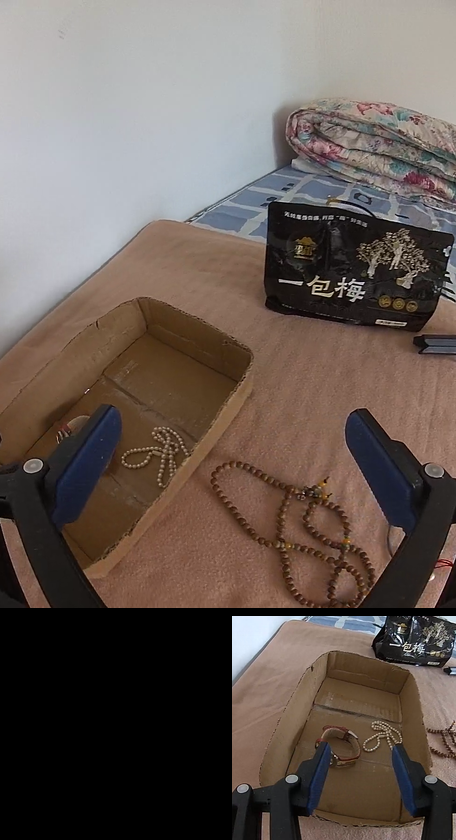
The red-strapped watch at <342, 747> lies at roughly 24 cm from the camera.
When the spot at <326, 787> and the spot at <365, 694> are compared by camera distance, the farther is the spot at <365, 694>.
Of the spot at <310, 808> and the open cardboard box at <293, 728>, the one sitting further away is the open cardboard box at <293, 728>.
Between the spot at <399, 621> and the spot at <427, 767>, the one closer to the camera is the spot at <427, 767>.
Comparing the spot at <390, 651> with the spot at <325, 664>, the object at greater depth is the spot at <390, 651>.
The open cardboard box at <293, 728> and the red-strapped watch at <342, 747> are 7 cm apart.
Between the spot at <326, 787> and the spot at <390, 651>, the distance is 35 cm.
